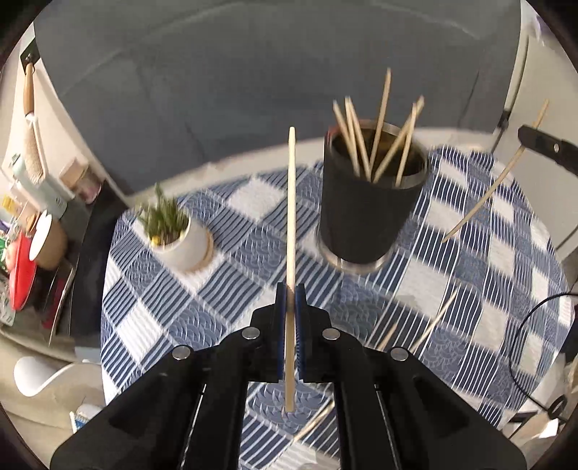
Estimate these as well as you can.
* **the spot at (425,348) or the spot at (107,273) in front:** spot at (425,348)
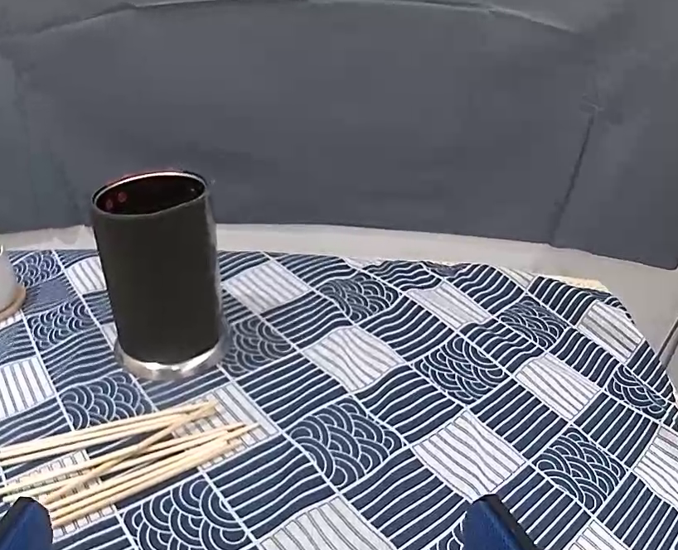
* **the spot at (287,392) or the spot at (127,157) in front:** spot at (287,392)
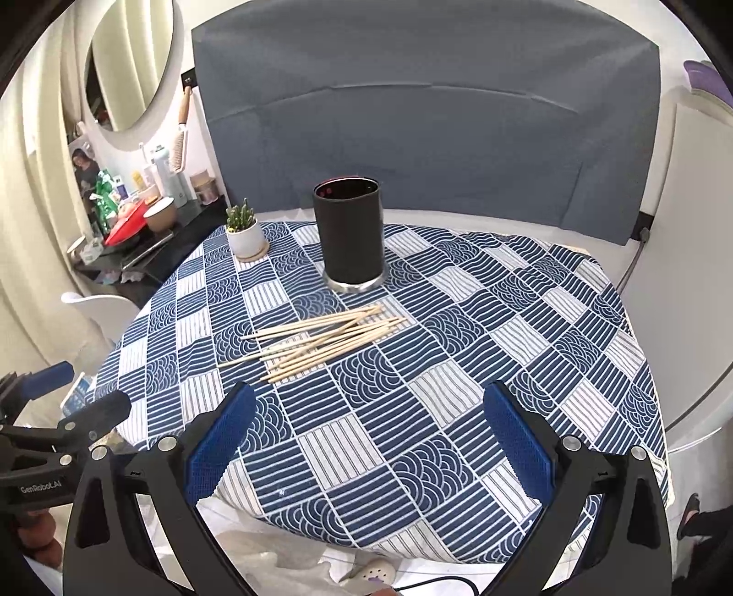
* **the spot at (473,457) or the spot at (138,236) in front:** spot at (473,457)
